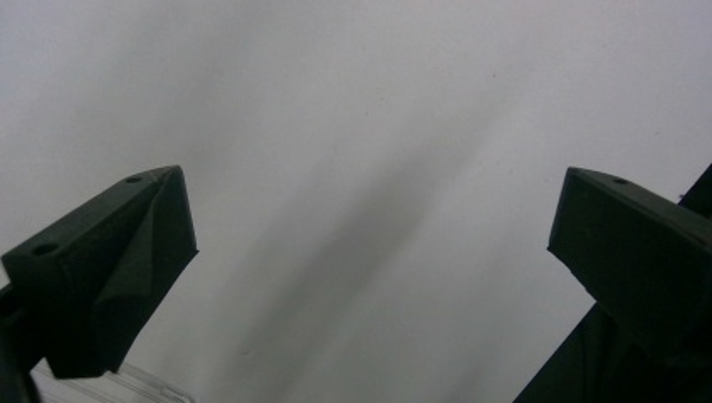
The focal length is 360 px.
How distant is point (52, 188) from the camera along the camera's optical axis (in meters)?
0.136

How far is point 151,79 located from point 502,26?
5.27 inches

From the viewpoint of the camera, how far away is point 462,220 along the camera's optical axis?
15.1 centimetres

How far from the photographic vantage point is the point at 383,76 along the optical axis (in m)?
0.139

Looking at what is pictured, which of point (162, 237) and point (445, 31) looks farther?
point (445, 31)

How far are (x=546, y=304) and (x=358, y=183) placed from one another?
0.099 meters

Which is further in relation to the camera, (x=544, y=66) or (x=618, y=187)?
(x=544, y=66)

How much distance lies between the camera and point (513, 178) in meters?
0.149

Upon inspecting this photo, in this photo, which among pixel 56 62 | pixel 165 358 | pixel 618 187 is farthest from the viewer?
pixel 165 358

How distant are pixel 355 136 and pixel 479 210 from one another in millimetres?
60

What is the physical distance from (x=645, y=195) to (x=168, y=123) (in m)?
0.146

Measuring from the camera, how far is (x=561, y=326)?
161mm

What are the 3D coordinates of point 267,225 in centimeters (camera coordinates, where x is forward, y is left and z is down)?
(14.5, 3.4, 1.0)

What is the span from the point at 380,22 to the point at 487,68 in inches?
1.79

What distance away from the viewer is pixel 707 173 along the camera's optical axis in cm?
15.4

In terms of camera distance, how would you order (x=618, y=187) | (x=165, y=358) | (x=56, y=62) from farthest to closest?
1. (x=165, y=358)
2. (x=56, y=62)
3. (x=618, y=187)

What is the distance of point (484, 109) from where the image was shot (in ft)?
0.473

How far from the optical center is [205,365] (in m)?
0.151

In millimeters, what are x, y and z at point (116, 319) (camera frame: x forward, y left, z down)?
(64, 42, 21)

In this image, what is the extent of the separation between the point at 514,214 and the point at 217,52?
0.133m

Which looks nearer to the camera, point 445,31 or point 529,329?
point 445,31

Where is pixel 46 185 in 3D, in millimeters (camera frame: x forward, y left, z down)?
(135, 116, -6)

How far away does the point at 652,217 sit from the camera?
65mm
